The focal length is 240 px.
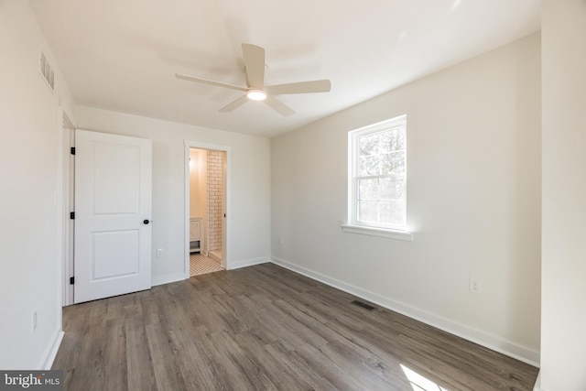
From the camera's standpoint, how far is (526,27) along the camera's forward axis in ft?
5.73

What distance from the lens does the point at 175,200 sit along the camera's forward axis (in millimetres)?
3816

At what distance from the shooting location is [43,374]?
62.9 inches

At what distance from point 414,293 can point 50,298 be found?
10.9ft

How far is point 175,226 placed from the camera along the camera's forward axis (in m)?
3.81

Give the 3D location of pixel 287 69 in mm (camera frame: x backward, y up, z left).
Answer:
(-2227, 1167, 47)

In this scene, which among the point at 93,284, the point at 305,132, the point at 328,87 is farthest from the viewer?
the point at 305,132

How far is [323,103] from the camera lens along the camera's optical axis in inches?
119

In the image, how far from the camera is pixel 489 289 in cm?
203

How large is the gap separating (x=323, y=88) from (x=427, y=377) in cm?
230

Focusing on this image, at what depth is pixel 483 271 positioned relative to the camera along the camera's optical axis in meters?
2.06

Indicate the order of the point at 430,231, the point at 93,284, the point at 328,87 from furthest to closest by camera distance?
the point at 93,284 → the point at 430,231 → the point at 328,87

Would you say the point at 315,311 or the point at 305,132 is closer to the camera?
the point at 315,311

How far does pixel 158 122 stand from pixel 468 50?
3.88 metres

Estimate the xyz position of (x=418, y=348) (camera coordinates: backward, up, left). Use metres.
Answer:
(-2.05, -1.30, -1.07)

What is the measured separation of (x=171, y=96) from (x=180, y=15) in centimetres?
142

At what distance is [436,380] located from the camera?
1.70 metres

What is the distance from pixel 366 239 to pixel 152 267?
10.2 ft

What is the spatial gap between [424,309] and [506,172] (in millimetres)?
1505

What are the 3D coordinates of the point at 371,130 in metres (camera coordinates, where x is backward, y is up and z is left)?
(-3.06, 0.82, -0.99)

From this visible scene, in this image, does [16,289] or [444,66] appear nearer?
[16,289]

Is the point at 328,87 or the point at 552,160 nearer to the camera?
the point at 552,160

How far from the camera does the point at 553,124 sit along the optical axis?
142cm
